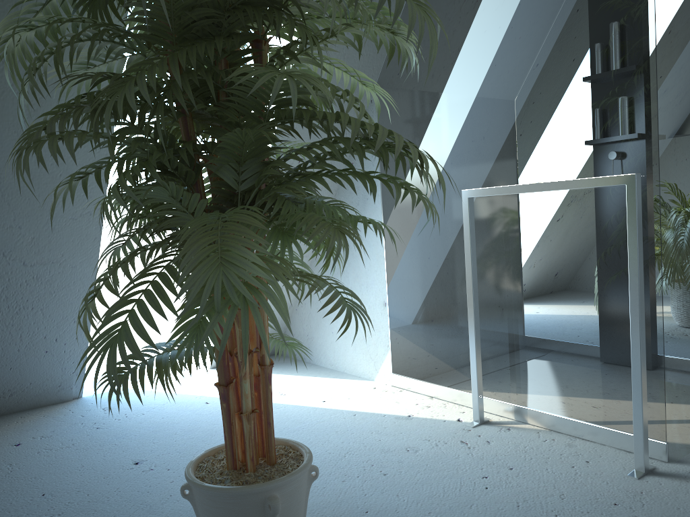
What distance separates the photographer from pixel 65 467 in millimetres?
2041

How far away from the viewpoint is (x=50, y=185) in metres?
2.13

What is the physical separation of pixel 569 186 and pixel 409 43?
0.69m

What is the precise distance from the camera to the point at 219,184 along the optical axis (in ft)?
4.02

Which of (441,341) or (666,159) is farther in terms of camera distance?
(666,159)

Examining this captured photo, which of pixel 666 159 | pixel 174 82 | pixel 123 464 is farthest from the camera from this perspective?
pixel 666 159

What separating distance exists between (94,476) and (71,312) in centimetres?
83

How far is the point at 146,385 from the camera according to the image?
3.04 meters

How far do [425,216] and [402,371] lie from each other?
0.72 m

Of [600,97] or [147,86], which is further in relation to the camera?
[600,97]

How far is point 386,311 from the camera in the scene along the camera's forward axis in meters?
2.74

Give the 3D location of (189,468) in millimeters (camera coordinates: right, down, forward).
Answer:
(-344, 465, 1323)

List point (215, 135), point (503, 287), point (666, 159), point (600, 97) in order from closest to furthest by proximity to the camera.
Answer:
1. point (215, 135)
2. point (600, 97)
3. point (503, 287)
4. point (666, 159)

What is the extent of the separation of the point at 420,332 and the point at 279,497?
142cm

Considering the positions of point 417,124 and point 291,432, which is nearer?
point 291,432

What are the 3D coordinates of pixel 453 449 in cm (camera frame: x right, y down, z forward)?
(36, 63, 198)

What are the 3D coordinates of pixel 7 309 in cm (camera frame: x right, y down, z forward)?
(-133, 20, 236)

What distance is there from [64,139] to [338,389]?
6.48 ft

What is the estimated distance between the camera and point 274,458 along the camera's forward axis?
1.35 metres

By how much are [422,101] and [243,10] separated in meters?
1.37

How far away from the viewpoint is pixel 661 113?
2.66 meters

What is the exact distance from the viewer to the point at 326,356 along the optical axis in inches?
124

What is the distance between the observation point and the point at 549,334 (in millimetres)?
2066
